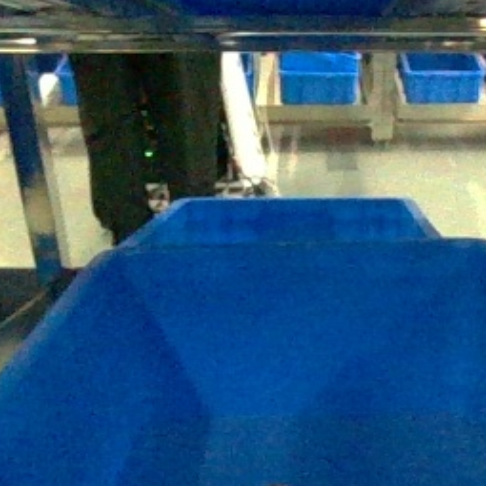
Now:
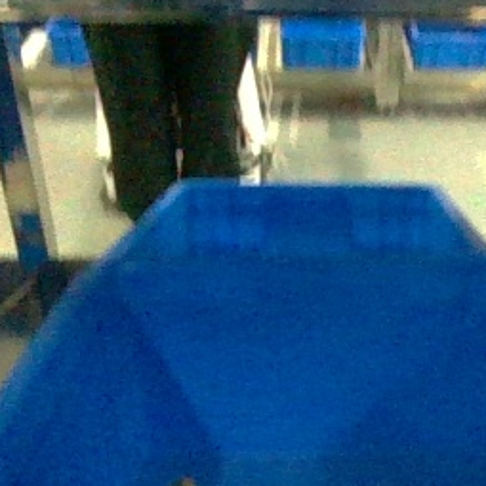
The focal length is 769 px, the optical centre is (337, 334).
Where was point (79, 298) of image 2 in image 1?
[88, 277]
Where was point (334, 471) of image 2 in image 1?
[309, 430]
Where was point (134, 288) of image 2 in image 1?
[137, 272]
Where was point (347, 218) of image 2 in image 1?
[330, 228]
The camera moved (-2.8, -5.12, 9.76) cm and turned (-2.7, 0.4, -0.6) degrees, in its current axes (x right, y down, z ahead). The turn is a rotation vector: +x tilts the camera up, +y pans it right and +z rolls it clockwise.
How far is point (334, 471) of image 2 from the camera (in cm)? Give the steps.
Same point in image 1: (309, 430)
Lens distortion: small
Without the rotation = (309, 430) rotated by (2.7, -0.4, 0.6) degrees = (303, 393)
Disparity in y = 393 - 471 = -78 px
Pixels from centre = 393 - 334 = 59 px
Depth = (focal length * move down - pixels from centre * move ahead) / disparity = (769 * (-5.12) - 59 * 9.76) / (-78) = (-3937.28 - 575.84) / (-78) = -4513.12 / (-78) = 57.9 cm
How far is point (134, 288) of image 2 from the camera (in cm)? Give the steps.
Same point in image 1: (137, 272)
Lens distortion: small
Without the rotation = (137, 272) rotated by (2.7, -0.4, 0.6) degrees = (131, 233)
Disparity in y = 233 - 288 = -55 px
Pixels from centre = 233 - 334 = -101 px
Depth = (focal length * move down - pixels from centre * move ahead) / disparity = (769 * (-5.12) - (-101) * 9.76) / (-55) = (-3937.28 - (-985.76)) / (-55) = -2951.52 / (-55) = 53.7 cm
